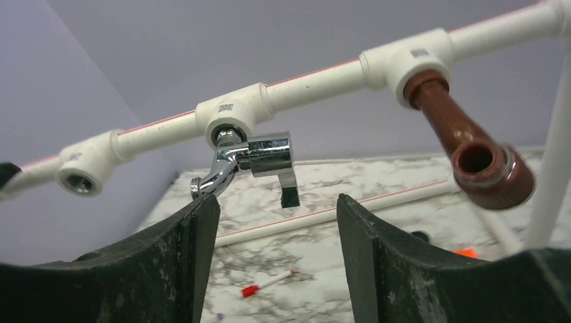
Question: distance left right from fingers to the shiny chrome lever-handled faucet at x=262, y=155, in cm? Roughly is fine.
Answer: 1 centimeter left

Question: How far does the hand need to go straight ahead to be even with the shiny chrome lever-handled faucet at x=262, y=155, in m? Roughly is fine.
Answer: 0.05 meters

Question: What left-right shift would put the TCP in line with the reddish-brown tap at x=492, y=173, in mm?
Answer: 92 millimeters right

